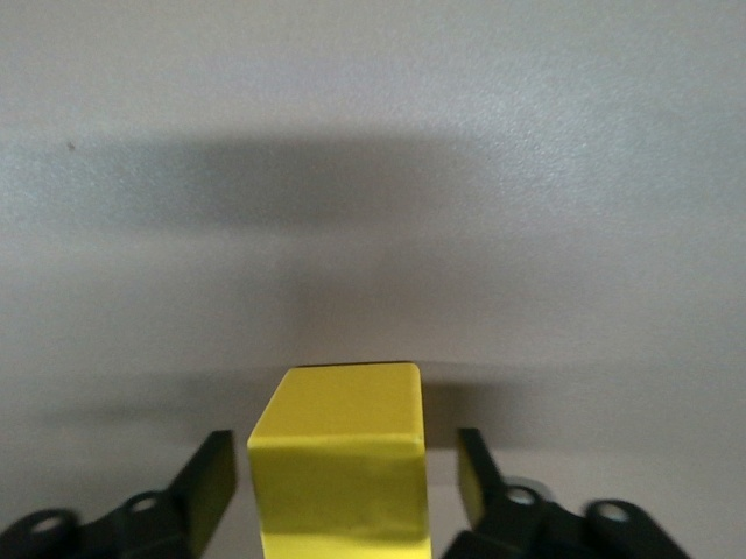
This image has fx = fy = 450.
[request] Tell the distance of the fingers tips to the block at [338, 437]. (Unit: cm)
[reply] Estimated at 4.4 cm.
